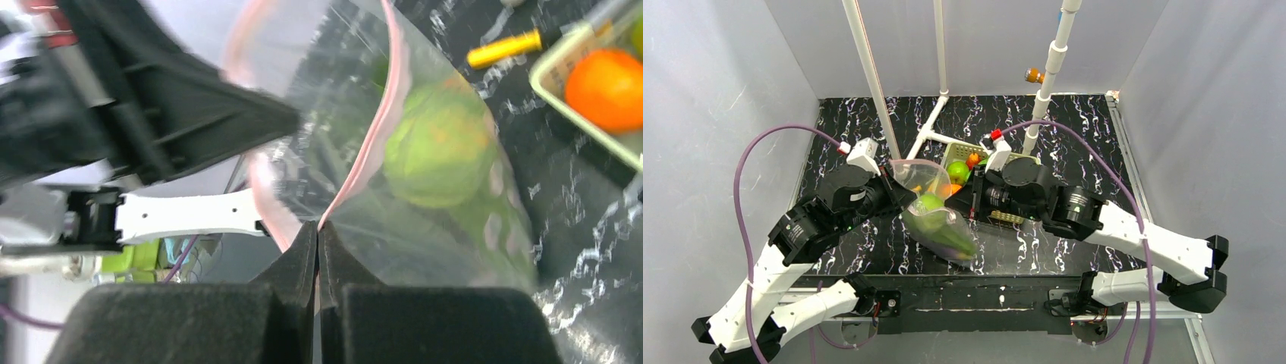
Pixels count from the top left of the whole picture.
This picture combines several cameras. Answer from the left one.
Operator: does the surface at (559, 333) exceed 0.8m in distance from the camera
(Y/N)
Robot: N
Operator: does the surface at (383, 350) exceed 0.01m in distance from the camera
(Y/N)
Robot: Y
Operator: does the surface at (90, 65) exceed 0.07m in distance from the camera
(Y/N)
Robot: Y
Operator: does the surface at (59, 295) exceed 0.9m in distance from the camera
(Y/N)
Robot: Y
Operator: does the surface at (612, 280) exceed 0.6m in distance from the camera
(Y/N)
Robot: N
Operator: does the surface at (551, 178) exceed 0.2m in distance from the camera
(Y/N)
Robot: Y
